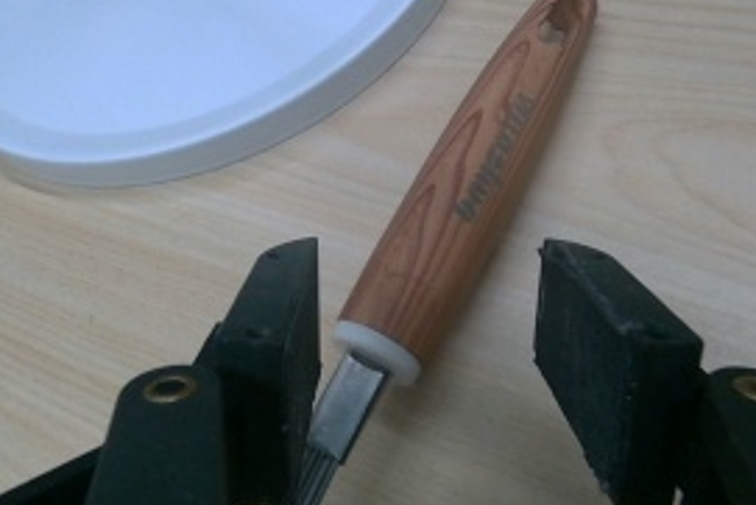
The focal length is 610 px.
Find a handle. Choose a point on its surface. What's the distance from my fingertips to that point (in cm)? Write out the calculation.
Where the fingertips would meet: pixel (425, 294), depth ≈ 11.2 cm
Handle: pixel (425, 263), depth ≈ 12.8 cm
Ahead = object depth - fingertip depth = 12.8 - 11.2 = 1.6 cm
Right of the fingertips ≈ 0.1 cm
Down from the fingertips ≈ -0.5 cm
Total distance = sqrt(ahead^2 + right^2 + down^2) = sqrt(1.6^2 + 0.1^2 + (-0.5)^2) = 1.7 cm
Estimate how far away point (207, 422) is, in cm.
6.2
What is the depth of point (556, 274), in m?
0.091
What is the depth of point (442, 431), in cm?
13.3
